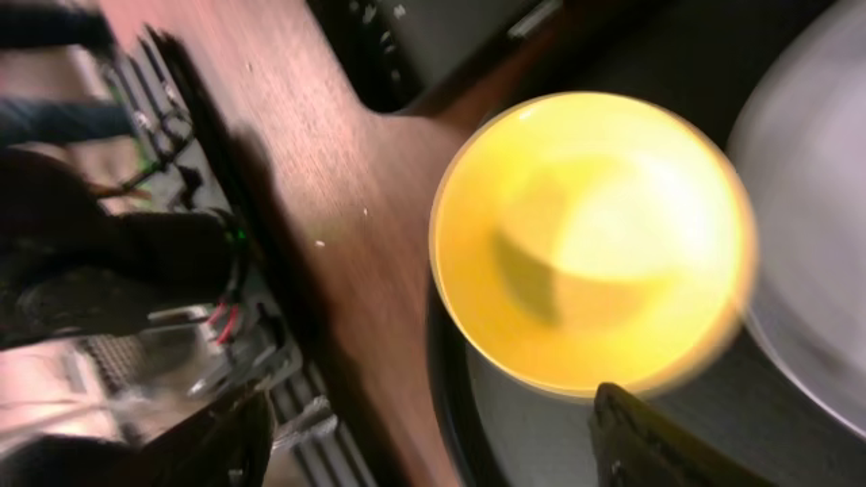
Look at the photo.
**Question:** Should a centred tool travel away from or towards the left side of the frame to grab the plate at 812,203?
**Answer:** away from

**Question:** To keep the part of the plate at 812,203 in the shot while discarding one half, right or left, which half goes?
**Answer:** left

